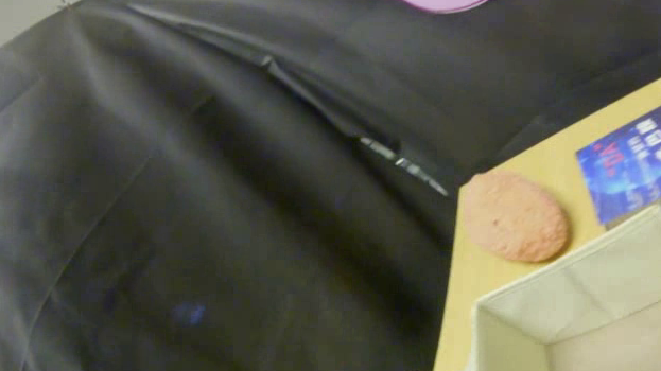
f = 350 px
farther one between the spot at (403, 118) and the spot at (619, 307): spot at (403, 118)
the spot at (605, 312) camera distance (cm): 24.0
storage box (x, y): (608, 351)
